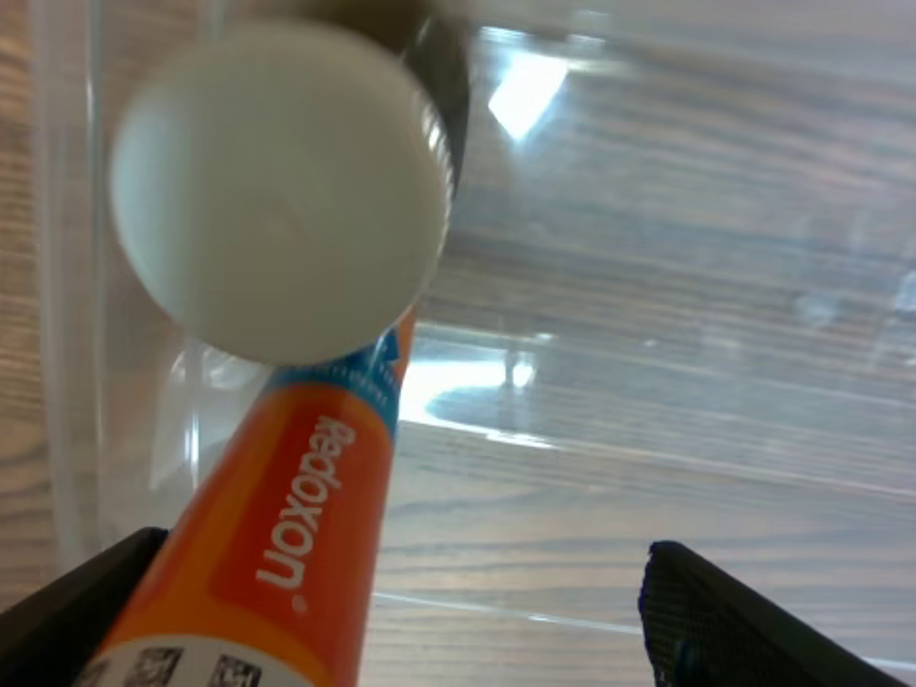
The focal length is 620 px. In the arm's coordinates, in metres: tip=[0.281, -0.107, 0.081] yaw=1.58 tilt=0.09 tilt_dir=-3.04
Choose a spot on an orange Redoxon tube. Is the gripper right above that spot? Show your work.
Orange Redoxon tube: at (243, 617)
Going straight down, the gripper lands at: (409, 348)
Error right in the image ≈ -0.017 m
Error up in the image ≈ 0.014 m (measured parallel to the ground, though from here the point appears below the landing spot)
Image right, in the arm's axes = (cos(yaw), sin(yaw)) = (cos(1.58), sin(1.58)) = (-0.009, 1.000)
Image up, in the arm's axes = (-sin(yaw), cos(yaw)) = (-1.000, -0.009)
Move = error right × image right + error up × image up = -0.017 × (-0.009, 1.000) + 0.014 × (-1.000, -0.009) = (-0.014, -0.017) m
Goal = tip + move = (0.281, -0.107) + (-0.014, -0.017) = (0.267, -0.124) m
Distance to move = √((-0.014)² + (-0.017)²) = 0.022 m
Lined up (within 0.02 m)? 0.022 ≥ 0.02, so no
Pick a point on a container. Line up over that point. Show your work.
Container: at (714, 374)
Going straight down, the gripper lands at: (409, 348)
Error right in the image ≈ 0.091 m
Error up in the image ≈ -0.007 m
Image right, in the arm's axes = (cos(yaw), sin(yaw)) = (cos(1.58), sin(1.58)) = (-0.009, 1.000)
Image up, in the arm's axes = (-sin(yaw), cos(yaw)) = (-1.000, -0.009)
Move = error right × image right + error up × image up = 0.091 × (-0.009, 1.000) + (-0.007) × (-1.000, -0.009) = (0.006, 0.091) m
Goal = tip + move = (0.281, -0.107) + (0.006, 0.091) = (0.287, -0.016) m
Distance to move = √(0.006² + 0.091²) = 0.091 m
Already lined up (within 0.02 m)? 0.091 ≥ 0.02, so no
